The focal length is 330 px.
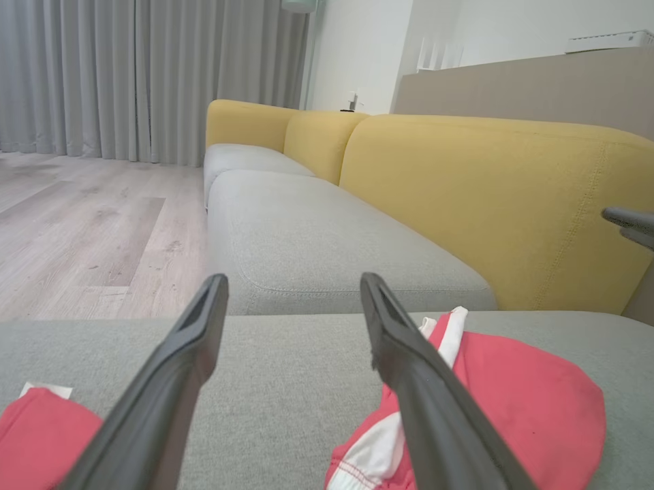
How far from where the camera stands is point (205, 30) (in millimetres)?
2976

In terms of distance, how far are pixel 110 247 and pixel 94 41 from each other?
251.6cm

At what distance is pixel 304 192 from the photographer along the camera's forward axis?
1.141 meters

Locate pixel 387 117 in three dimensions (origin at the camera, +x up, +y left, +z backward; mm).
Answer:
(517, -241, -1397)

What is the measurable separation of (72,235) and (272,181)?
925mm

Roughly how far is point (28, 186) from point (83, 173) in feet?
1.778

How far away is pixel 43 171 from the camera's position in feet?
7.383

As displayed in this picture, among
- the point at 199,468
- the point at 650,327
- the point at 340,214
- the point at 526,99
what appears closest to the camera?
the point at 199,468

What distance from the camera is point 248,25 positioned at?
10.154 feet

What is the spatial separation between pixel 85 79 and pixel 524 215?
3.539m

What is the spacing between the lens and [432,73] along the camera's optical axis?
1580 mm

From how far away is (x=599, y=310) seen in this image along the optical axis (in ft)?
2.477

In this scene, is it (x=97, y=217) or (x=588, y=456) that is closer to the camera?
(x=588, y=456)

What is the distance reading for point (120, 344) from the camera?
30.2 centimetres

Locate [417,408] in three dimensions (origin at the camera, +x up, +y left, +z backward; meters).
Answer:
(-0.033, -0.018, -0.067)

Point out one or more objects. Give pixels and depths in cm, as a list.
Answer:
- striped garment [526, 401]: 26.6 cm

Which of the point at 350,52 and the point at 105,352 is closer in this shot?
the point at 105,352

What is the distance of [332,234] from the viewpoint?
2.469ft
